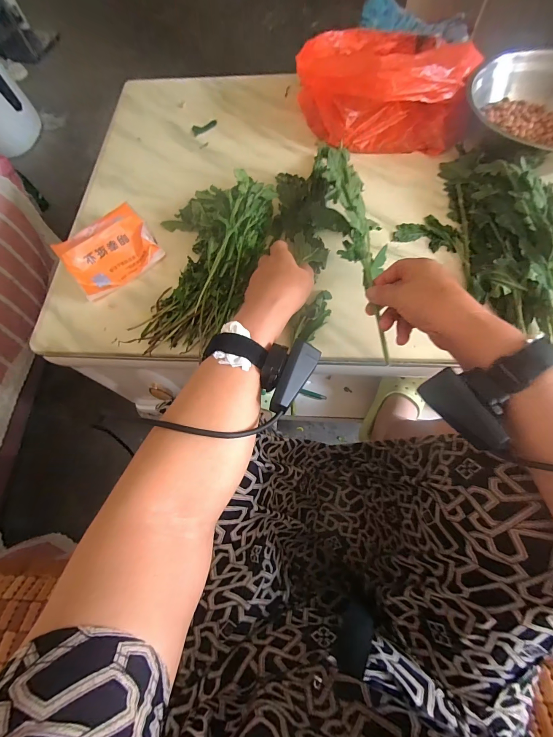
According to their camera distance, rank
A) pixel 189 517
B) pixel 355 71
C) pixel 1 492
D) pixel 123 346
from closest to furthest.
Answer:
pixel 189 517 < pixel 123 346 < pixel 355 71 < pixel 1 492

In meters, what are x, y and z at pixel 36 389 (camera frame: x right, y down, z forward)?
(-0.700, 0.061, 0.932)

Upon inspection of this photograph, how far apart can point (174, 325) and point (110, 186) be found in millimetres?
337

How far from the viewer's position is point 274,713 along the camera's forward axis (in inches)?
9.22

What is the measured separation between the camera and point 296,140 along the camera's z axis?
0.580 m

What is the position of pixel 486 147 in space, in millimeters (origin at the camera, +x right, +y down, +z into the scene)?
(340, -358, 510)

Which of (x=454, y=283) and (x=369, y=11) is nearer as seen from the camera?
(x=454, y=283)

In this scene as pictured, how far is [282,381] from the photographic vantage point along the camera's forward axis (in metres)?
0.288

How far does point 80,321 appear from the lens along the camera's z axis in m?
0.472

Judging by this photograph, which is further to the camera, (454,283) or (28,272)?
(28,272)

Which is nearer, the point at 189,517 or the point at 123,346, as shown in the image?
the point at 189,517

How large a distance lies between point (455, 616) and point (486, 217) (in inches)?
19.55

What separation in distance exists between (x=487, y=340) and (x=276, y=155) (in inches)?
20.11

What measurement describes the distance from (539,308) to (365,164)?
1.193 ft

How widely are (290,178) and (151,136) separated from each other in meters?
0.308

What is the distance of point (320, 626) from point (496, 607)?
179 mm

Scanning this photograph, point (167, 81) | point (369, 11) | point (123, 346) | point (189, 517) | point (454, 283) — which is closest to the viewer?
point (189, 517)

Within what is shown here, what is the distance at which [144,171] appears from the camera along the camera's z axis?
22.71 inches

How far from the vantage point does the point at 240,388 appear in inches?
11.14

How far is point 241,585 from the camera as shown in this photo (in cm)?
33.9

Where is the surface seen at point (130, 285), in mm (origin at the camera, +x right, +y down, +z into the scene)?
(-219, -124, 478)

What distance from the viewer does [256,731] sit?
0.707 ft

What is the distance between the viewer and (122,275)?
0.475 meters
